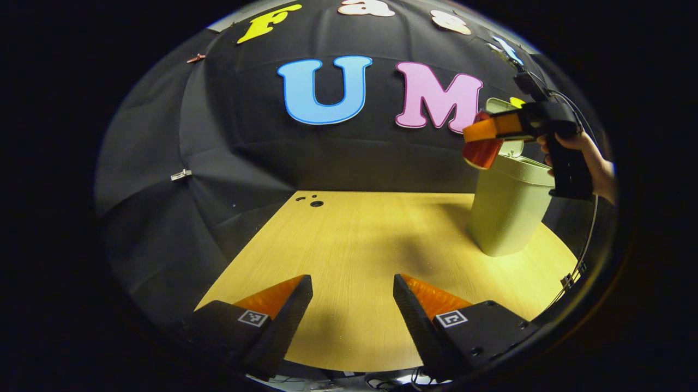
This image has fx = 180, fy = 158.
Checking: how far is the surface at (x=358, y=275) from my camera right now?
~36 centimeters
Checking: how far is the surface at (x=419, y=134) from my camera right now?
~58 centimeters
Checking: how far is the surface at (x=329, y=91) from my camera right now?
~50 centimeters
